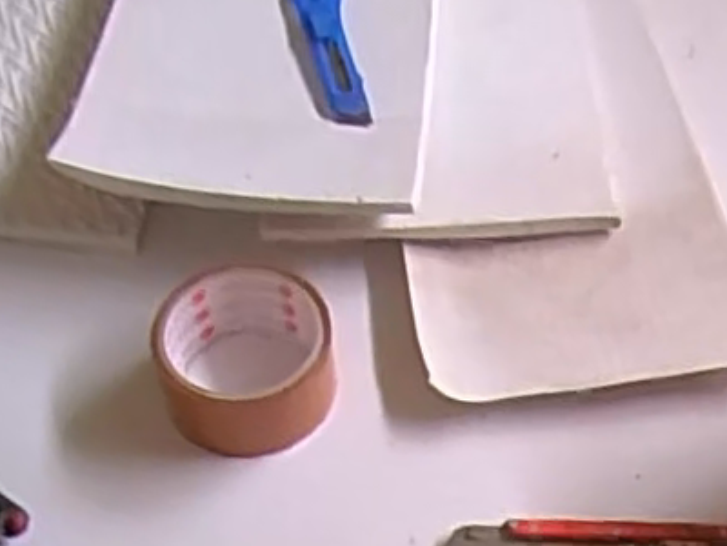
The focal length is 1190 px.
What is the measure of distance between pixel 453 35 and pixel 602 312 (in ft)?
0.679

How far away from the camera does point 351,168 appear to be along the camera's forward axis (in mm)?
633

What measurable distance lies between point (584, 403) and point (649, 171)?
0.161m

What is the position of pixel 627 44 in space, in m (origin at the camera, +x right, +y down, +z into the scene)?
(0.170, -0.145, 0.764)

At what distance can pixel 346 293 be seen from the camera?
64.9 centimetres

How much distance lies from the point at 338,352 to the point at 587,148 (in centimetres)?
19.4

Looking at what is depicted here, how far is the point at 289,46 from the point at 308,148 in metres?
0.089

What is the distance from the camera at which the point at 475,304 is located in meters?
0.634

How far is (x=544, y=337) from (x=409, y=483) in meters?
0.107

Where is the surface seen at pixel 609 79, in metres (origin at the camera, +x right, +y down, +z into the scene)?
(0.152, -0.119, 0.735)

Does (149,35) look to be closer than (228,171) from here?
No

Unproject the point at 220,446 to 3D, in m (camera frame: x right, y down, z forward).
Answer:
(-0.070, 0.087, 0.589)

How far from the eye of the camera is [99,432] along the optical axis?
59.8 cm

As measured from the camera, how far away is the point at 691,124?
0.727m

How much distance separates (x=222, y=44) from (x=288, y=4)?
0.062 meters

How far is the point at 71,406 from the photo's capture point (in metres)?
0.604

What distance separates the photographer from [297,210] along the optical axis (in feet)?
2.056

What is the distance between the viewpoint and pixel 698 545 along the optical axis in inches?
21.50

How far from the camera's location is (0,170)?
695mm
